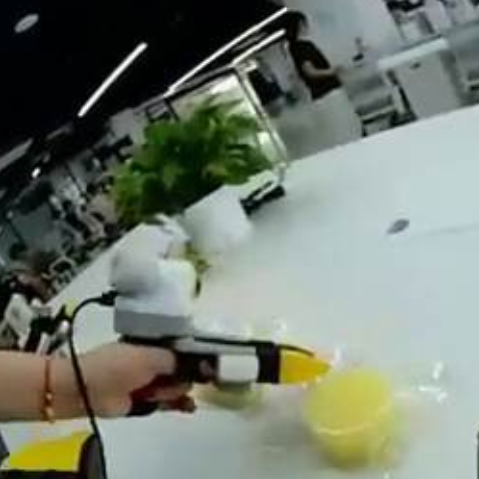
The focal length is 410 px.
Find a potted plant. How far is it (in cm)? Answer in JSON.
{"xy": [191, 162], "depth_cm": 80.6}
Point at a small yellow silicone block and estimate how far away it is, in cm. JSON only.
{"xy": [349, 406], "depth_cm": 30.0}
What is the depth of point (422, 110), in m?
2.982
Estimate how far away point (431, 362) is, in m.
0.339
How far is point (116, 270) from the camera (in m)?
0.308
